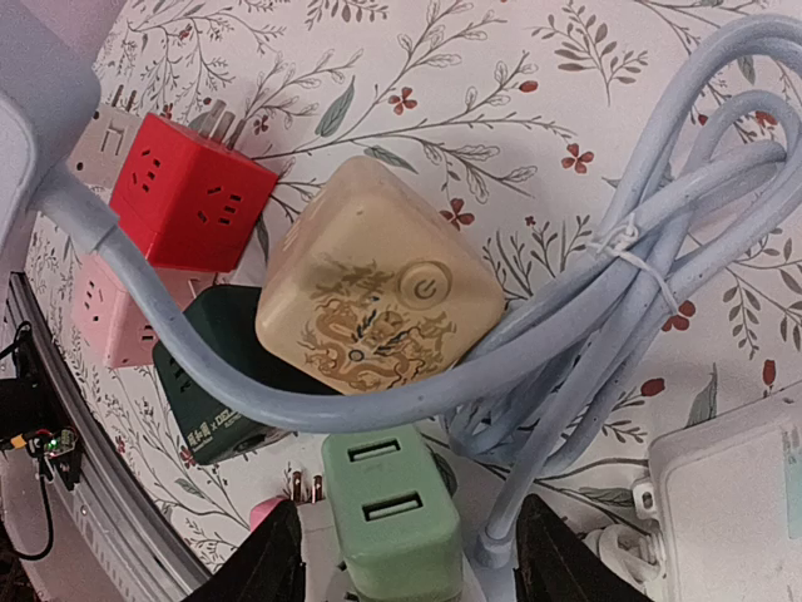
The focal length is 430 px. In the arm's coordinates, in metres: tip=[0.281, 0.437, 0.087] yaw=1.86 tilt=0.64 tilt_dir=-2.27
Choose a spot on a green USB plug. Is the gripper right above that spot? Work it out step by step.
Green USB plug: at (389, 514)
Going straight down, the gripper lands at: (407, 519)
Offset right in the image ~ 0.001 m
Offset up in the image ~ 0.006 m
Image right, in the arm's axes = (cos(yaw), sin(yaw)) = (cos(1.86), sin(1.86)) = (-0.285, 0.958)
Image up, in the arm's axes = (-sin(yaw), cos(yaw)) = (-0.958, -0.285)
Move = offset right * image right + offset up * image up = 0.001 * (-0.285, 0.958) + 0.006 * (-0.958, -0.285) = (-0.006, -0.001) m
Goal = tip + move = (0.281, 0.437) + (-0.006, -0.001) = (0.275, 0.436) m
Length of the move = sqrt((-0.006)**2 + (-0.001)**2) = 0.006 m
Lined up (within 0.02 m)? 0.006 < 0.02, so yes
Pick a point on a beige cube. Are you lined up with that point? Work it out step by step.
Beige cube: at (376, 307)
Going straight down, the gripper lands at: (407, 519)
Offset right in the image ~ -0.012 m
Offset up in the image ~ 0.052 m
Image right, in the arm's axes = (cos(yaw), sin(yaw)) = (cos(1.86), sin(1.86)) = (-0.285, 0.958)
Image up, in the arm's axes = (-sin(yaw), cos(yaw)) = (-0.958, -0.285)
Move = offset right * image right + offset up * image up = -0.012 * (-0.285, 0.958) + 0.052 * (-0.958, -0.285) = (-0.046, -0.026) m
Goal = tip + move = (0.281, 0.437) + (-0.046, -0.026) = (0.235, 0.411) m
Length of the move = sqrt((-0.046)**2 + (-0.026)**2) = 0.053 m
Lined up (within 0.02 m)? 0.053 >= 0.02, so no
